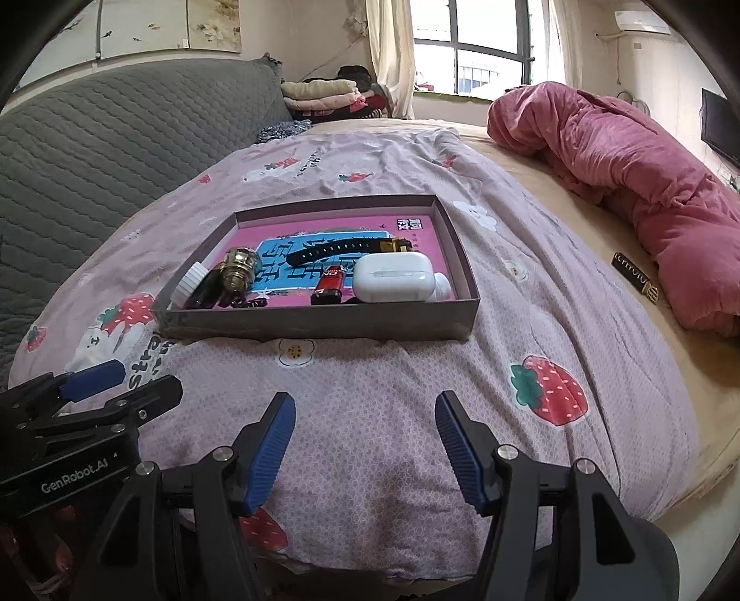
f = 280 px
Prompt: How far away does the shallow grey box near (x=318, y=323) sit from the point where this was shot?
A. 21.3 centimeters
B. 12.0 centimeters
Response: A

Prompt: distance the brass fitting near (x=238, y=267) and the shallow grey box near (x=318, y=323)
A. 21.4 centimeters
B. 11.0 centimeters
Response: B

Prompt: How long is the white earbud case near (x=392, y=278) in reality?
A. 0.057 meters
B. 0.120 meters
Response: A

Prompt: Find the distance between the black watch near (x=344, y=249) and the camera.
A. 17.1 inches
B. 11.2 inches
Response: B

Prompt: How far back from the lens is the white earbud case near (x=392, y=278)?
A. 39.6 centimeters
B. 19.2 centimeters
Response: B

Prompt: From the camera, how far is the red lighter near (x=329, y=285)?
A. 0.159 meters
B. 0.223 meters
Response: B

